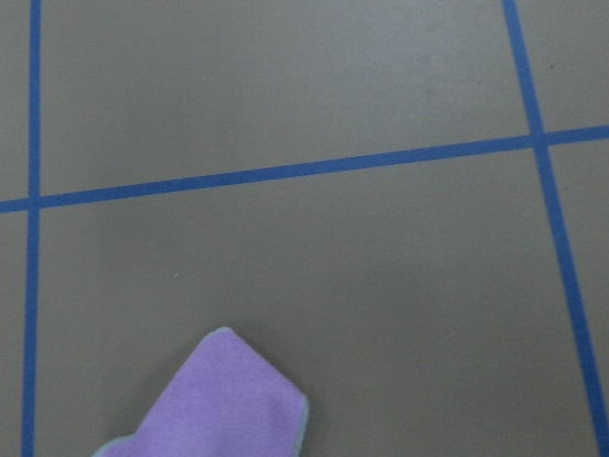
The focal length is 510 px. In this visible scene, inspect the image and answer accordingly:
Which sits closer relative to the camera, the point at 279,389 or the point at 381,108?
the point at 279,389

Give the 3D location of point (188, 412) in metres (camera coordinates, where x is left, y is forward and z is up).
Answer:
(0.080, 0.352, -0.127)

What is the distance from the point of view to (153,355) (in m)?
0.370

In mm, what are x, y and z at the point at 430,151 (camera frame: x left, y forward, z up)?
(-93, 380, 57)

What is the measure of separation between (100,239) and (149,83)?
133mm

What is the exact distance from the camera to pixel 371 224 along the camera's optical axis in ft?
1.226

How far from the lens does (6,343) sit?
1.253 feet

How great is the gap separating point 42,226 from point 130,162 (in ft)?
0.281

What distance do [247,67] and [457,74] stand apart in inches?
6.48

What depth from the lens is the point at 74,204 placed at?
39.9cm

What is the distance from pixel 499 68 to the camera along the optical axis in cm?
38.7

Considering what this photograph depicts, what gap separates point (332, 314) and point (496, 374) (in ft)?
0.380

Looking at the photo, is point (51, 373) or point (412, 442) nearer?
point (412, 442)

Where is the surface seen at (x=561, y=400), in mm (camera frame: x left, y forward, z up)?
(-167, 339, -112)

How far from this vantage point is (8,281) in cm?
39.1

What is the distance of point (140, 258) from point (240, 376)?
0.385ft

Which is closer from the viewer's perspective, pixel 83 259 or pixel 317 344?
pixel 317 344

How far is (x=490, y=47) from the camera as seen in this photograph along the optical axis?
391 millimetres

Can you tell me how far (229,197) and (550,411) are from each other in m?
0.265

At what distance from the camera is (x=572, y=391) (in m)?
0.339

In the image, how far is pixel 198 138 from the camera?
0.399 metres
